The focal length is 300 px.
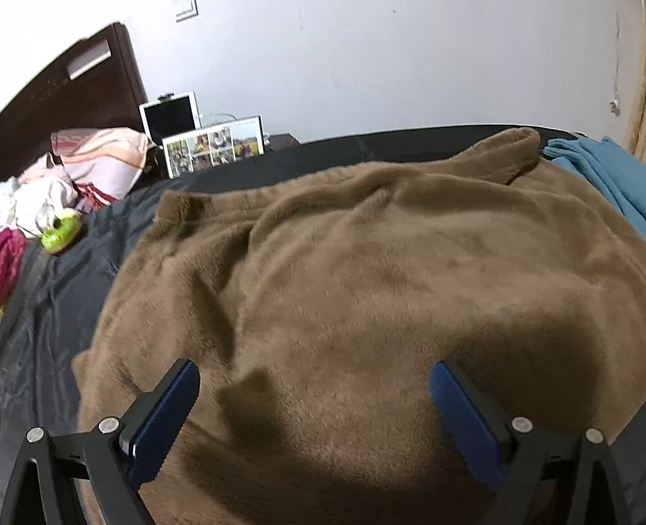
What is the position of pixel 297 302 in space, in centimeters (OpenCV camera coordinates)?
(-1.3, 2.1, 15.4)

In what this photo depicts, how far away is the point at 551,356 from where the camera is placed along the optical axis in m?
0.103

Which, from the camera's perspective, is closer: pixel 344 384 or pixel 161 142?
pixel 344 384

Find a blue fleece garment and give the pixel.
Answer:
(636,198)

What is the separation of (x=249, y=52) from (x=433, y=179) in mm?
856

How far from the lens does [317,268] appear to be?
169 mm

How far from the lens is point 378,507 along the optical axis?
0.273 feet

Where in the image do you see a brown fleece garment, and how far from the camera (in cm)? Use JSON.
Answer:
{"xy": [369, 276], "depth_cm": 15.9}

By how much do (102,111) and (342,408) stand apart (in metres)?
1.282

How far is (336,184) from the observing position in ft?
0.736

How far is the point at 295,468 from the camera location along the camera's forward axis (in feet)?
0.314

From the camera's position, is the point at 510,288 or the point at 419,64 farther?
the point at 419,64

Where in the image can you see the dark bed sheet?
(43, 325)

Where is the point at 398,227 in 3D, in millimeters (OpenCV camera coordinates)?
(49, -23, 192)

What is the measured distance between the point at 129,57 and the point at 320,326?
45.54 inches

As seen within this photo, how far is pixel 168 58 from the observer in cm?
73.7

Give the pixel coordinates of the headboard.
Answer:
(62, 96)

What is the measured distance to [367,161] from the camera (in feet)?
1.177

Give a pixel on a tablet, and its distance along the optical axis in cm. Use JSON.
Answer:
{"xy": [171, 116], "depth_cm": 72.8}

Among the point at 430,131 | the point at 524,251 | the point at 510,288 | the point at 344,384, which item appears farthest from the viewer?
the point at 430,131

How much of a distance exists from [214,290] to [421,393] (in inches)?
4.97

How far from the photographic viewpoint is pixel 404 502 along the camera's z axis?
83 millimetres
